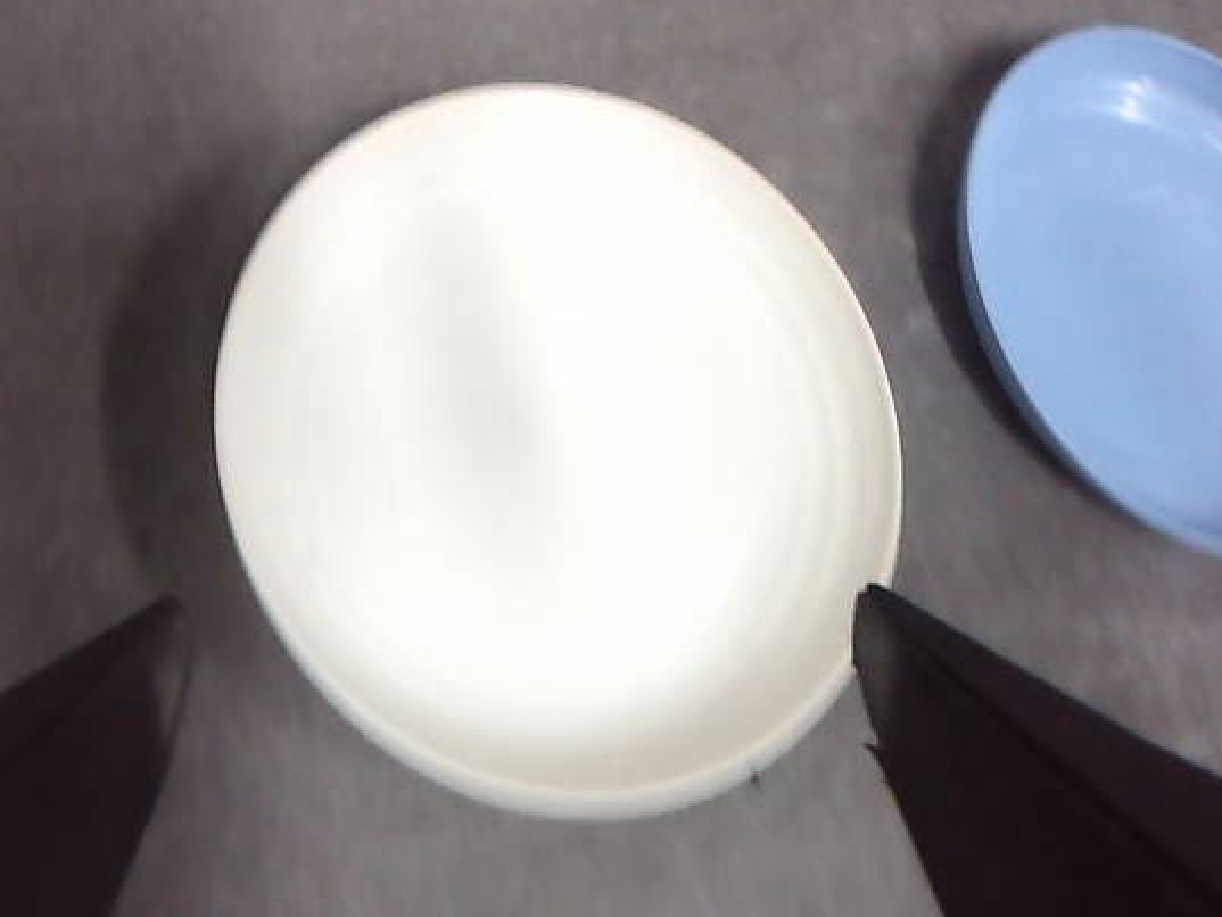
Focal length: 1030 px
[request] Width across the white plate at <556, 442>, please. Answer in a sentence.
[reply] It measures about 8.0 inches.
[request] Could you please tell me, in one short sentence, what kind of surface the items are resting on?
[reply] They are resting on a plain grey surface.
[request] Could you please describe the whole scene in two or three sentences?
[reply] A round, shallow white dish sits near the middle of the view, with part of a glossy blue dish visible at the upper right. Two dark gripper fingers reach in from the lower corners, and the right one overlaps the white dish's rim.
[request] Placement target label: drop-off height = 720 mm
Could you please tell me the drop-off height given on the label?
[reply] 720 mm
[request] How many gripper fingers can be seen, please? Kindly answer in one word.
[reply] Two
